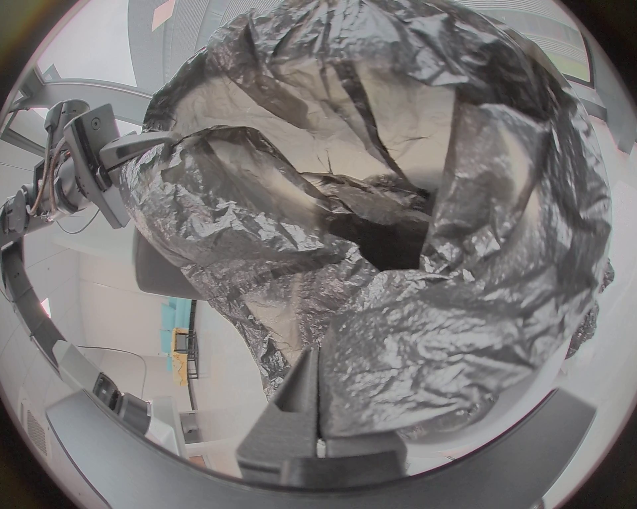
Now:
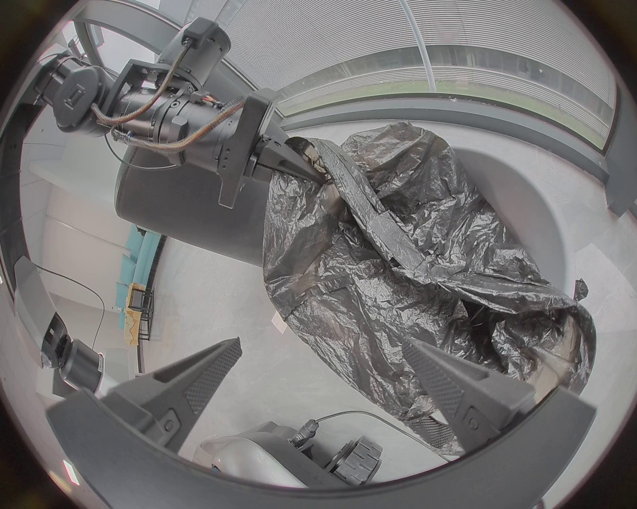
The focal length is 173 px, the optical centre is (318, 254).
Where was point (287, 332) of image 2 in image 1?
hidden
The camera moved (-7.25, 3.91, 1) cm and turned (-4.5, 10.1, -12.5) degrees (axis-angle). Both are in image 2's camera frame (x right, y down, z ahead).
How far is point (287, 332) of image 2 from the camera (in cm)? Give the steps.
Match in image 1: hidden, so can't triangulate
Depth ≈ 45.4 cm
